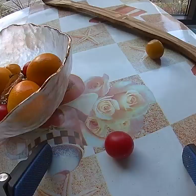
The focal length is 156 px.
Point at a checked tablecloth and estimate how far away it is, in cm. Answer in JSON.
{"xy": [165, 88], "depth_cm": 15.0}
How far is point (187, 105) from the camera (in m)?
0.138
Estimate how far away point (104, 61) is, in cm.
17.4
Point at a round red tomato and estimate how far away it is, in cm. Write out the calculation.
Position in the image: (119, 144)
Opposite edges: (106, 136), (131, 153)
Size in pixels = √((131 - 106)² + (153 - 136)²) = 30 px
Physical size ≈ 2.1 cm
Depth = focal length · physical size / size in pixels = 156 · 2.1 / 30 = 10.9 cm
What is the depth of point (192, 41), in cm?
19.9
